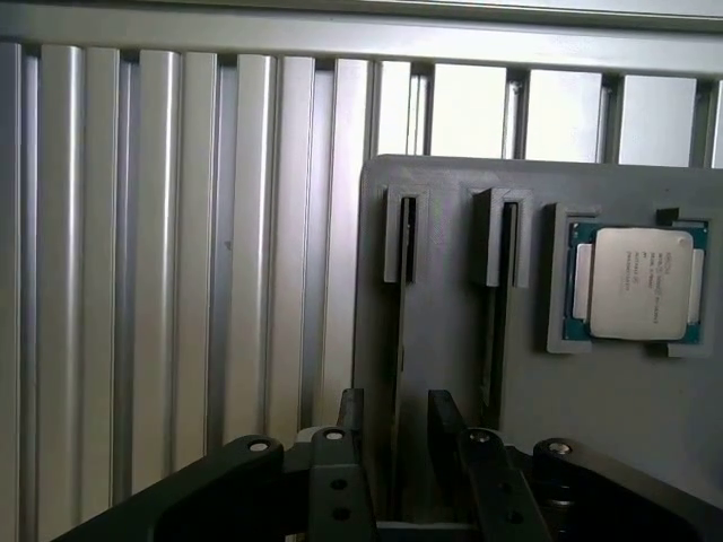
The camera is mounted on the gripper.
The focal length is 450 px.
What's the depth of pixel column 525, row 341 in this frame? About 18 centimetres
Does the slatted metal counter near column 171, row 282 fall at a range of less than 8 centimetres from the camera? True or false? False
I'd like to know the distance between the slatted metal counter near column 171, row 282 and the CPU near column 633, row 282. About 18 centimetres
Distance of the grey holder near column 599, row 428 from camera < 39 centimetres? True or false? True
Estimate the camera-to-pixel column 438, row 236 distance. About 18 centimetres
